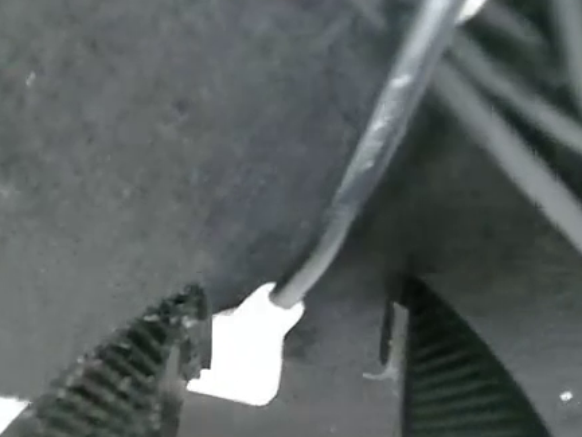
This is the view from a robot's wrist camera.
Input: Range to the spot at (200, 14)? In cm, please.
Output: Somewhere near 9.4 cm.
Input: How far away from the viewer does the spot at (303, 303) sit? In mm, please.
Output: 133 mm, roughly.
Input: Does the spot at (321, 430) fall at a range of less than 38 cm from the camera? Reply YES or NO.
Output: YES
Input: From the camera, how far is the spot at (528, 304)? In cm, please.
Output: It's 12.4 cm away.
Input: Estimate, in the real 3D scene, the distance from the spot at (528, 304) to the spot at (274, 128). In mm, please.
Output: Close to 62 mm.
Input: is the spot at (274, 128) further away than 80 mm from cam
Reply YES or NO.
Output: YES
